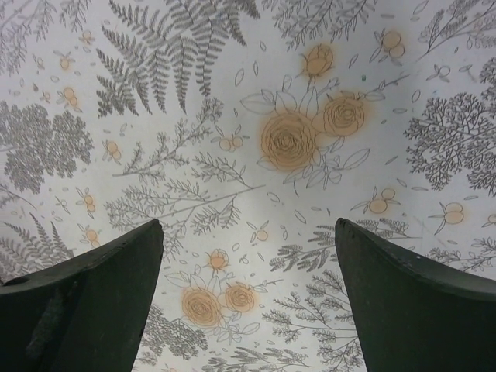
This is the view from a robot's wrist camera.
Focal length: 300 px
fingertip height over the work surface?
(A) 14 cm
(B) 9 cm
B
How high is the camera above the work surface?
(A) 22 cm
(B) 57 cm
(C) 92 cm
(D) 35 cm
A
